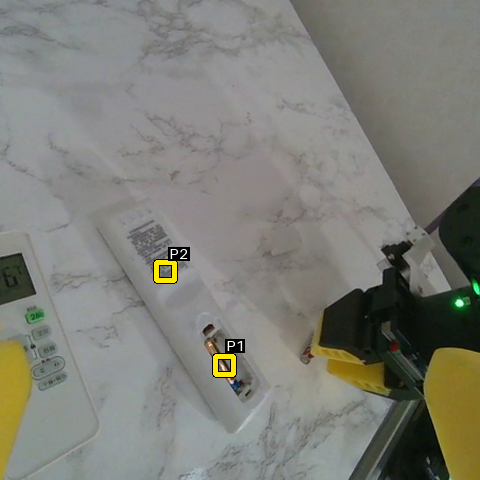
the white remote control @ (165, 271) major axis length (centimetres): 18.0
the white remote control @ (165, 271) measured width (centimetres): 4.7
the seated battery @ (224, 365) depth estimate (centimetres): 30.1
